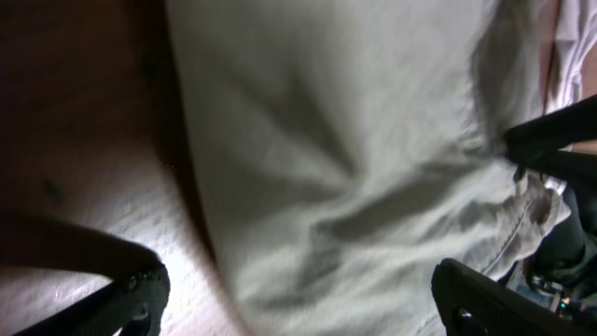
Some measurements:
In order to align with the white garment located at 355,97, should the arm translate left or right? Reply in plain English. The lateral correction needed for the white garment located at 355,97 is to the right.
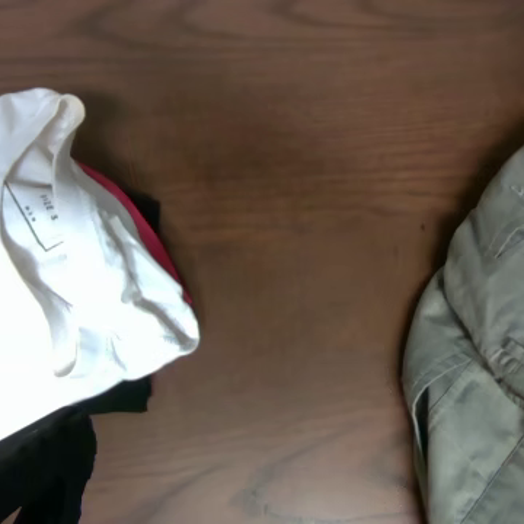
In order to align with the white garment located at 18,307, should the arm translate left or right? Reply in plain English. The lateral correction needed for the white garment located at 18,307 is to the left.
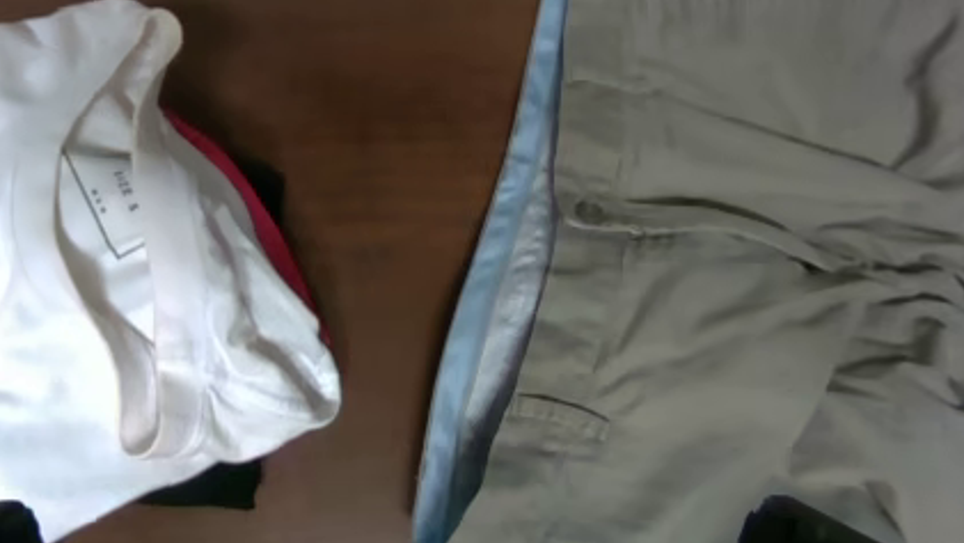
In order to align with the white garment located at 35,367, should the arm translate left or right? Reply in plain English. The lateral correction needed for the white garment located at 35,367 is to the left.
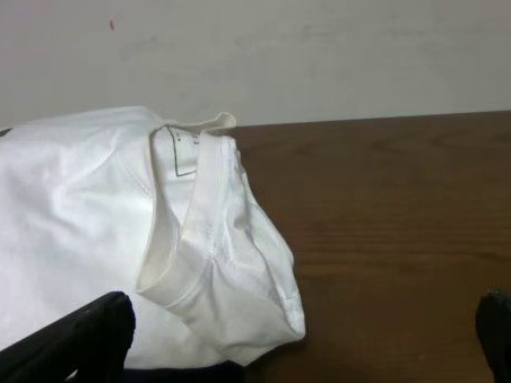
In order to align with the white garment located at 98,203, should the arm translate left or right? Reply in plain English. The lateral correction needed for the white garment located at 98,203 is to the left.
